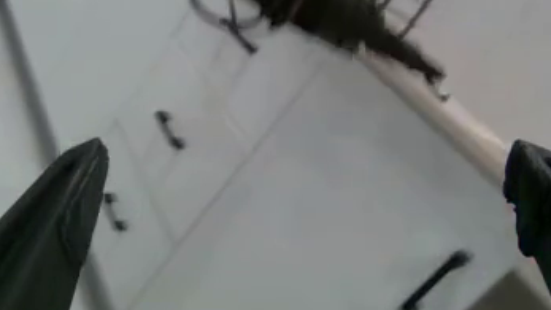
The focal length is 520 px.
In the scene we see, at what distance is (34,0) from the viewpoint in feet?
5.540

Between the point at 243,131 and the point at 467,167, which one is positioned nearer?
the point at 467,167

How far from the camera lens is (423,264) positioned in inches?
23.67

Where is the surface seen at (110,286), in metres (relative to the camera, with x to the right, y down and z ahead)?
(-0.345, 0.276, 1.065)

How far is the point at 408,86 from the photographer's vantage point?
0.650 metres

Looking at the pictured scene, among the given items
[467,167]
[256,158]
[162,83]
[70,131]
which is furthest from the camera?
[70,131]

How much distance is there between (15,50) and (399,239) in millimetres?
1534

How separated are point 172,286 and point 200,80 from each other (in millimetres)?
387

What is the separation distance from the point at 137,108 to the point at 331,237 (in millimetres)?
614

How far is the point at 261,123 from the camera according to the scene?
84.7cm

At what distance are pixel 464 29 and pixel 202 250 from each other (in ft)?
2.694

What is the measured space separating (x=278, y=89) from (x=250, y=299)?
331 mm

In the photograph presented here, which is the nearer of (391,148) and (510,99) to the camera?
(391,148)

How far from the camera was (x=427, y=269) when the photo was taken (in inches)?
23.52

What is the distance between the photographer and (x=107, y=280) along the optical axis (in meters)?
1.082

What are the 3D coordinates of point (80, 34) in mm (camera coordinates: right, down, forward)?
(-529, -324, 1401)

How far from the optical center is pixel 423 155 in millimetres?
631

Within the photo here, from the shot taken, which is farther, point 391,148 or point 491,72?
point 491,72

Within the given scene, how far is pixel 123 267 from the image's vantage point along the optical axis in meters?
1.047

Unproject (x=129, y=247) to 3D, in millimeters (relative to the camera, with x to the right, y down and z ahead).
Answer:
(-299, 189, 1048)

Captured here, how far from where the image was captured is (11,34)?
1.761 m

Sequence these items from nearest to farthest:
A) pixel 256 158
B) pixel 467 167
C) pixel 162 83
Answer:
pixel 467 167 → pixel 256 158 → pixel 162 83

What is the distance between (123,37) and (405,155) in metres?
0.838
